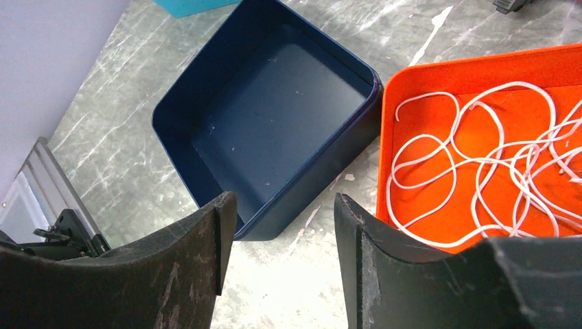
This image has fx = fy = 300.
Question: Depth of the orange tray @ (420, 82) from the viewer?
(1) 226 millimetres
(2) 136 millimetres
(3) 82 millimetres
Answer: 1

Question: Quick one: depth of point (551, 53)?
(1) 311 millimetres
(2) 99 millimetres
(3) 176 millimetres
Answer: 3

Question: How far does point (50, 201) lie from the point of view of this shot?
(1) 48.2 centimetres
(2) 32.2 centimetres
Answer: 1

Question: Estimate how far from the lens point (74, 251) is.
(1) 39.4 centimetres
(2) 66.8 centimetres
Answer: 1

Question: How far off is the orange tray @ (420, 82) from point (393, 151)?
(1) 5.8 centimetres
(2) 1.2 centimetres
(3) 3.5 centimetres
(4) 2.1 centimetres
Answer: 1

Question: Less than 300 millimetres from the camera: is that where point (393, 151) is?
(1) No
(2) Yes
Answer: 2

